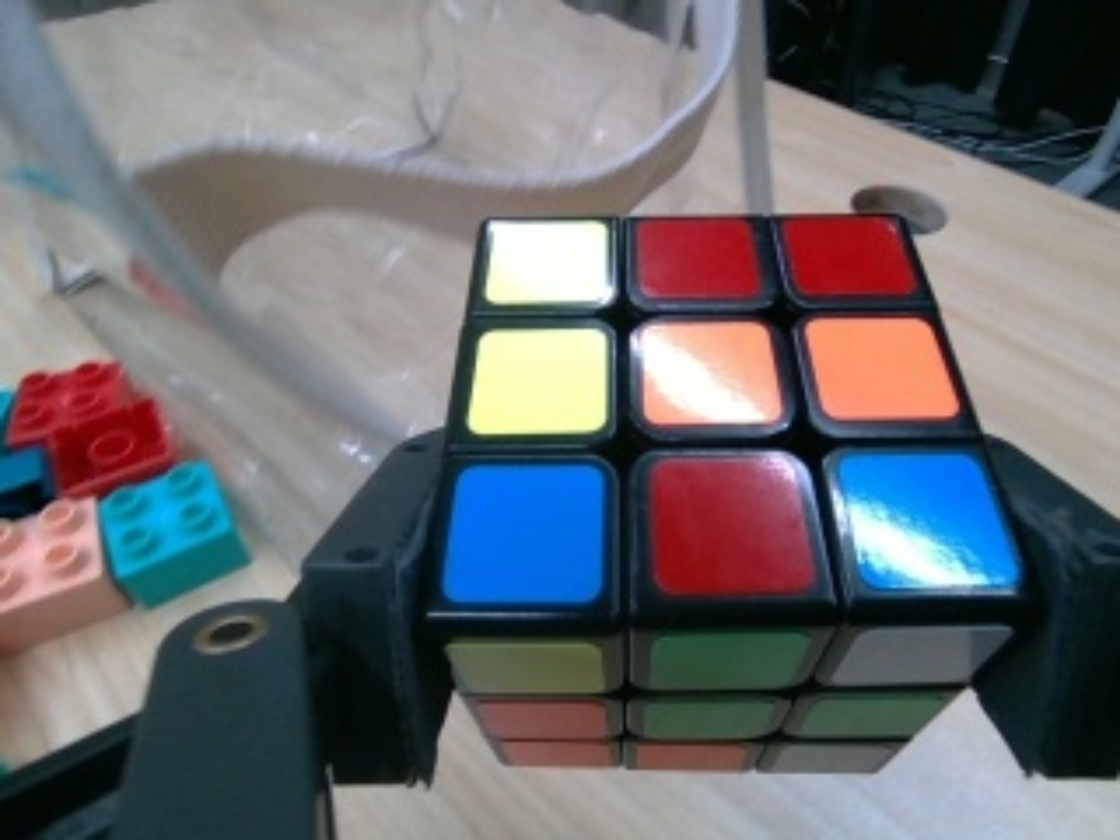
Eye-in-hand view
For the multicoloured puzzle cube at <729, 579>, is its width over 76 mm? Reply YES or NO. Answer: NO.
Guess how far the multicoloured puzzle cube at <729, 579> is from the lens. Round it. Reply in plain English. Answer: The z-distance from the camera to the multicoloured puzzle cube at <729, 579> is 7 cm.
